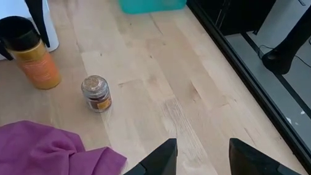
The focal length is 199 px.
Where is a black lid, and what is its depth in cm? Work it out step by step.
Position in the image: (16, 33)
Edges: (8, 16), (25, 49)
Size in pixels = √((25 - 8)² + (49 - 16)²) = 37 px
Actual size ≈ 5.0 cm
Depth = focal length · actual size / size in pixels = 199 · 5.0 / 37 = 26.9 cm
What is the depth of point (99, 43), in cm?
42.3
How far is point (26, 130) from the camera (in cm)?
28.8
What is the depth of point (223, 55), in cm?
47.3
